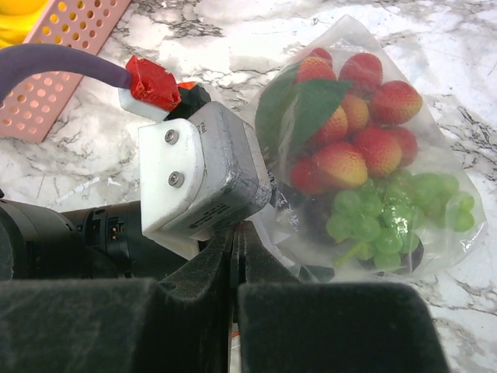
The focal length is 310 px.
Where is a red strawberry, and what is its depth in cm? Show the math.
Position in the image: (377, 144)
Endpoints: (368, 127), (390, 172)
Size in pixels = √((390 - 368)² + (172 - 127)²) = 50 px
Real size ≈ 3.9 cm
Depth = focal length × real size / size in pixels = 310 × 3.9 / 50 = 24.2 cm
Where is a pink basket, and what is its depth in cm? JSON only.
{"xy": [81, 25], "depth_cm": 34.2}
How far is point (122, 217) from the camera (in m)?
0.175
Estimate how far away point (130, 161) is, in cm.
35.0
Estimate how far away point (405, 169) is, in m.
0.250
